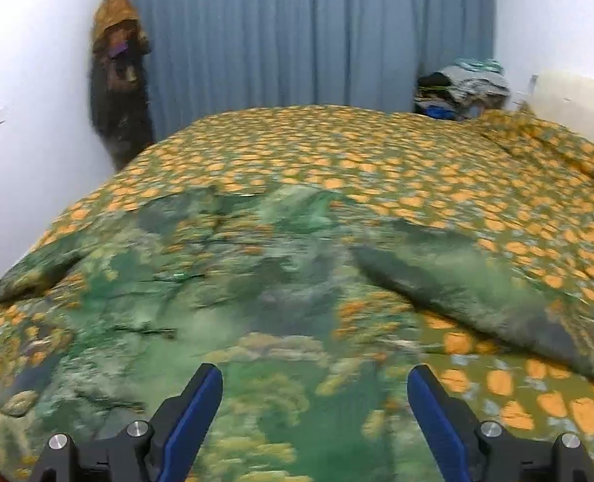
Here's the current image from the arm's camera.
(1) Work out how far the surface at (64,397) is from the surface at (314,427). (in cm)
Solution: around 23.9cm
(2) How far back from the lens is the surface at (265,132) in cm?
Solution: around 117.7cm
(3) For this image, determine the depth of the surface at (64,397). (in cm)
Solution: around 19.8cm
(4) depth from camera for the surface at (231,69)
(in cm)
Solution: around 215.5cm
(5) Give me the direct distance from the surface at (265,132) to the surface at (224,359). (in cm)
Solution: around 107.8cm
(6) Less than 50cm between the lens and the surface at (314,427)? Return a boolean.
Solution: true
